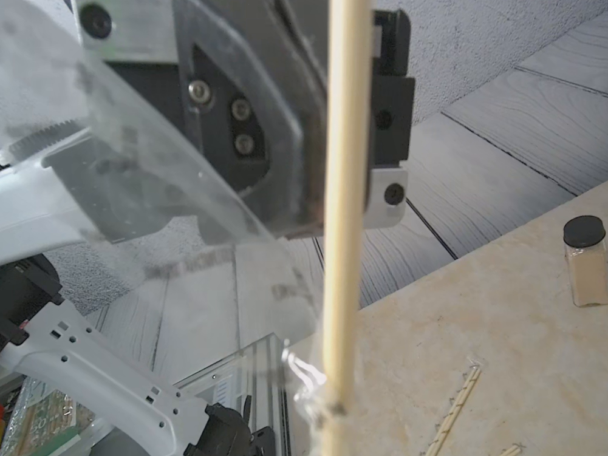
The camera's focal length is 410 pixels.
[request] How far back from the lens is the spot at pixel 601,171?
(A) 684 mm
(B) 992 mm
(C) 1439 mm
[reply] (A) 684 mm
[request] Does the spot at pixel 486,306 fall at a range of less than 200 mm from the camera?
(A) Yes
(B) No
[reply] (B) No
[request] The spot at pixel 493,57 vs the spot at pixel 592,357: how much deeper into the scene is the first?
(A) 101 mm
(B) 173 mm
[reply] (B) 173 mm
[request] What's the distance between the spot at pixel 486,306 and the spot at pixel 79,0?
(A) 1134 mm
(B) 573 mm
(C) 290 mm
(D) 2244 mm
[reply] (B) 573 mm
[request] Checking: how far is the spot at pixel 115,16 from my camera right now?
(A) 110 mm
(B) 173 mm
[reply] (A) 110 mm
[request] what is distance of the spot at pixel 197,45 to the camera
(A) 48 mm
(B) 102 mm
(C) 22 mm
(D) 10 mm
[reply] (B) 102 mm
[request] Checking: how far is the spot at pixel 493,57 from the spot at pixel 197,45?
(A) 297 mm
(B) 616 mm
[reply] (B) 616 mm
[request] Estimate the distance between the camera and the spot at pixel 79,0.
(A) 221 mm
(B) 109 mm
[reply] (B) 109 mm
